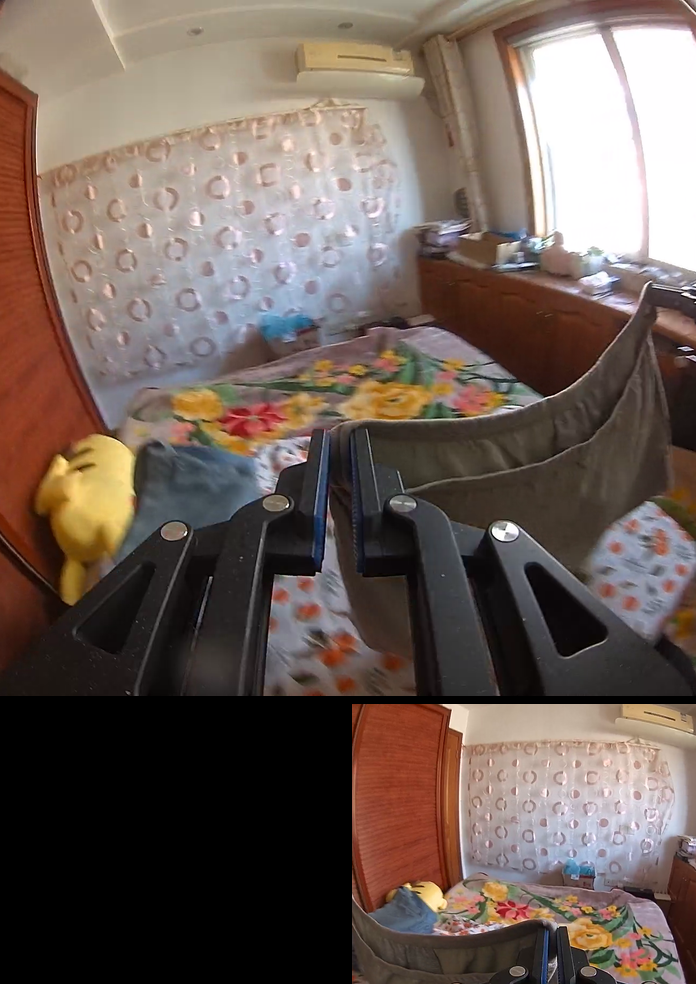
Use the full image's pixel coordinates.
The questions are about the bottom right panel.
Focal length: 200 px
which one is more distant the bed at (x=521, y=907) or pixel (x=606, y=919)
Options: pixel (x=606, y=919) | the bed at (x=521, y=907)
the bed at (x=521, y=907)
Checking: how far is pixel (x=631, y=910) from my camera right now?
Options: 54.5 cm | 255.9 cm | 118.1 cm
118.1 cm
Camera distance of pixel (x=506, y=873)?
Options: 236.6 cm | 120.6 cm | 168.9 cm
236.6 cm
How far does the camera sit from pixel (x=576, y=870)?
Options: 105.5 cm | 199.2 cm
199.2 cm
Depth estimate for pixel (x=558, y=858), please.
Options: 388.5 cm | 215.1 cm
215.1 cm
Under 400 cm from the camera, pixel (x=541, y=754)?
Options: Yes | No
Yes
